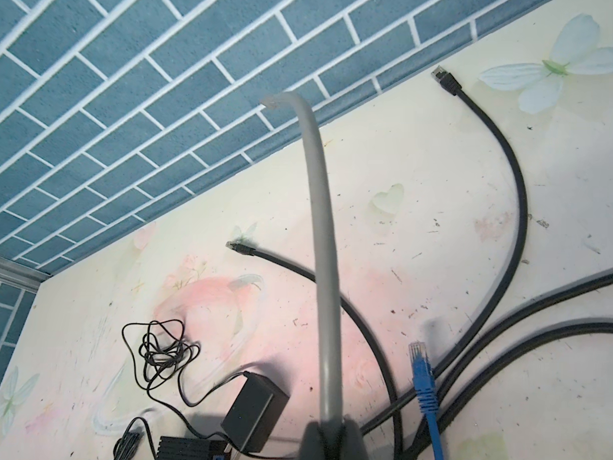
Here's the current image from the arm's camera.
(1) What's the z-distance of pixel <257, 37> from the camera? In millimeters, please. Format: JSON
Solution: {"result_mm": 403}
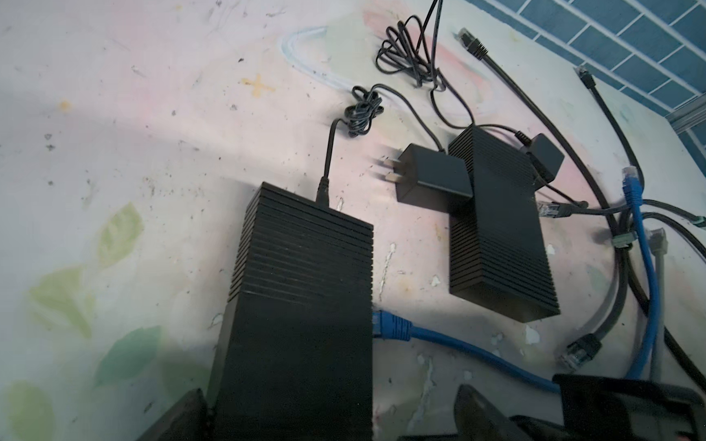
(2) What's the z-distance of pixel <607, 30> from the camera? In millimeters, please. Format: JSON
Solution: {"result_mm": 553}
